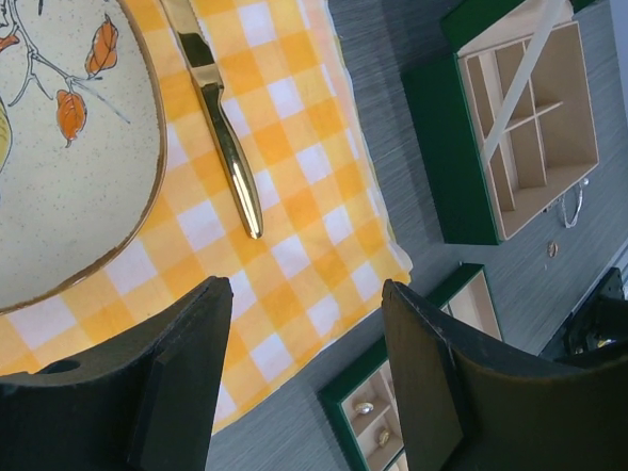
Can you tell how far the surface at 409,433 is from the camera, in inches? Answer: About 4.2 inches
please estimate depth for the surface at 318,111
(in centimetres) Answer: About 31.9 centimetres
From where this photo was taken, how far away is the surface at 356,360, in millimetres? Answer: About 354 millimetres
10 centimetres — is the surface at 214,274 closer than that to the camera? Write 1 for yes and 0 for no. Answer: 0
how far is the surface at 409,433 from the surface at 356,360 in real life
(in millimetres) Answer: About 253 millimetres
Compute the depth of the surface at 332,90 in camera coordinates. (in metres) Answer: About 0.325 metres
